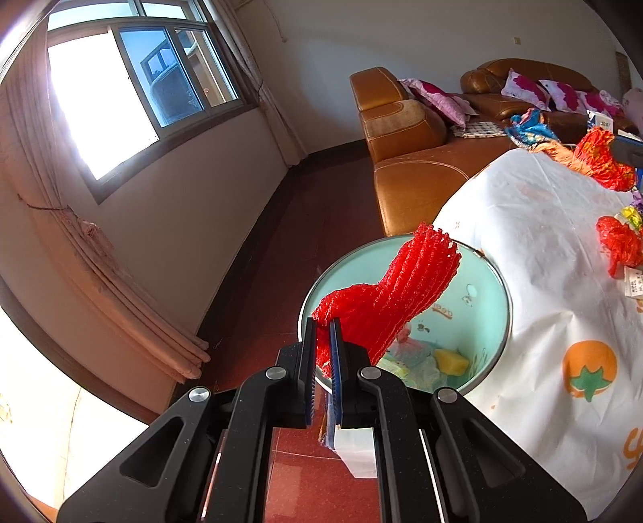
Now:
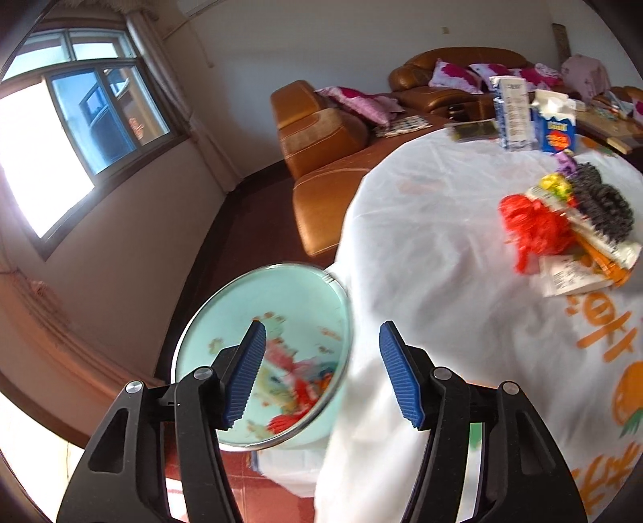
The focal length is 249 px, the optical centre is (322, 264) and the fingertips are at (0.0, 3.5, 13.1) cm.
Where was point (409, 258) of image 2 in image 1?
[545, 248]
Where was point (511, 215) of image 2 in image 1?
[610, 231]
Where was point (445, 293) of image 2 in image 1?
[574, 279]
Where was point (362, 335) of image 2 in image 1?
[525, 301]
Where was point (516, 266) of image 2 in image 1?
[609, 271]
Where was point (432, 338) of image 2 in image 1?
[576, 309]
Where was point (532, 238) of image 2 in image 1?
[621, 251]
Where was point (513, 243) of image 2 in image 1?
[605, 254]
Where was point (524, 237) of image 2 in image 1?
[616, 249]
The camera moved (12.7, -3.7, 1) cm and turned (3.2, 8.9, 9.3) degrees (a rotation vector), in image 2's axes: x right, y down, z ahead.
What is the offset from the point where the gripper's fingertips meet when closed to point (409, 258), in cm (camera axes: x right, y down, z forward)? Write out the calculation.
Same point in image 1: (545, 248)
Lens distortion: too large to triangulate
Depth ≈ 21.2 cm
Right of the camera ≈ 7.8 cm
Down from the camera ≈ -0.5 cm
From the fingertips = (right, down, depth) - fingertips = (7.8, -0.5, 21.2) - (0.0, 3.5, 13.1) = (7.8, -4.0, 8.1) cm
Between the fingers? no
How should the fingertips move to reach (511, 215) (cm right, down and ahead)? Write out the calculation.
Same point in image 1: (610, 231)
Lens distortion: too large to triangulate
Depth ≈ 17.0 cm
Right of the camera ≈ 16.9 cm
Down from the camera ≈ -4.4 cm
From the fingertips = (right, down, depth) - fingertips = (16.9, -4.4, 17.0) - (0.0, 3.5, 13.1) = (16.9, -7.9, 3.9) cm
Between the fingers? no
